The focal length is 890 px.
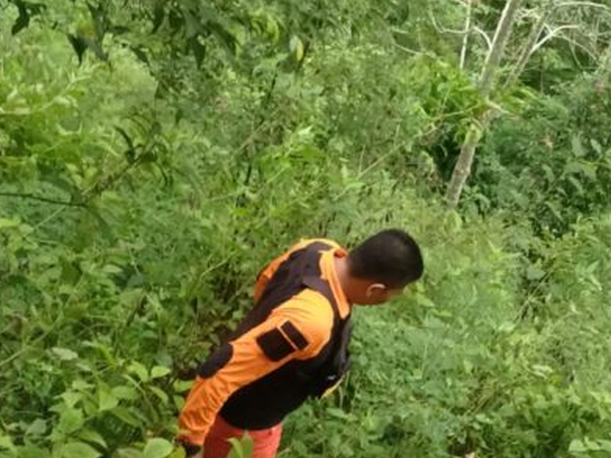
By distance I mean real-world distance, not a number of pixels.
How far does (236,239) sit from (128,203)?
28.4 inches

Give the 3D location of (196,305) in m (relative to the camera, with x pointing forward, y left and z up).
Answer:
(4.19, 0.50, -0.36)

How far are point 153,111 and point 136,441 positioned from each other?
1194 mm

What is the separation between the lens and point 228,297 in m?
4.40

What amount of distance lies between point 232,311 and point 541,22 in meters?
6.00

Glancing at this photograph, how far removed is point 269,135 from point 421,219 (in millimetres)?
1294

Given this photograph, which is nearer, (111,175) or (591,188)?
(111,175)

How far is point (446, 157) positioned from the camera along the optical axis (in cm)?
906

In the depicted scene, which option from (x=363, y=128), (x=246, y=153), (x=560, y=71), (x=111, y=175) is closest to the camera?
(x=111, y=175)

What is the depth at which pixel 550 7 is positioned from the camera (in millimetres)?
9099

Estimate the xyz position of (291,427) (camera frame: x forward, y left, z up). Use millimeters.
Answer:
(3877, 61, -868)

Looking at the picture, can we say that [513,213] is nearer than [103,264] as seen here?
No

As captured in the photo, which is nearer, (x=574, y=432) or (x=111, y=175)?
(x=111, y=175)

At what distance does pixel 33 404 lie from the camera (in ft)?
10.2

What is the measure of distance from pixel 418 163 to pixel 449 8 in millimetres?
3464

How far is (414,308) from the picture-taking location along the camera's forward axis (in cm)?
482

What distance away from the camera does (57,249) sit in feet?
11.5

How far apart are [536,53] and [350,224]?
8.81 metres

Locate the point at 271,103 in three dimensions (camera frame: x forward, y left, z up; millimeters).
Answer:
(5039, 182, 688)

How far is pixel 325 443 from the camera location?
375 centimetres

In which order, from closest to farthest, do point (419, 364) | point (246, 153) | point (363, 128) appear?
point (419, 364), point (246, 153), point (363, 128)

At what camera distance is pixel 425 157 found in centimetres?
720

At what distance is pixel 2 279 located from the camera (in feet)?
10.2
